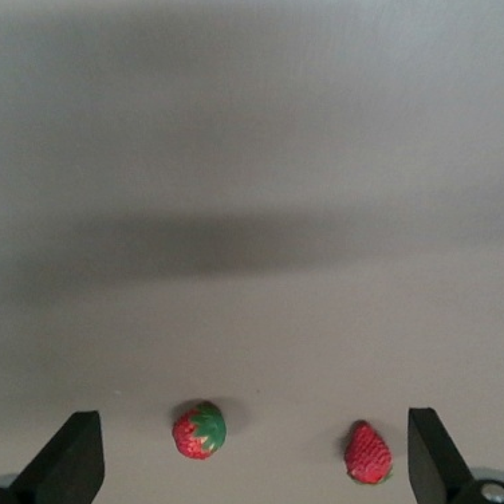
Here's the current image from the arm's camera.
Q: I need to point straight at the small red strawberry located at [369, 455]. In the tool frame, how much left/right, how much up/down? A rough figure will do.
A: right 6 cm / down 10 cm
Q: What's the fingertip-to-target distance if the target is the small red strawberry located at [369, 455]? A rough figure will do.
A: 20 cm
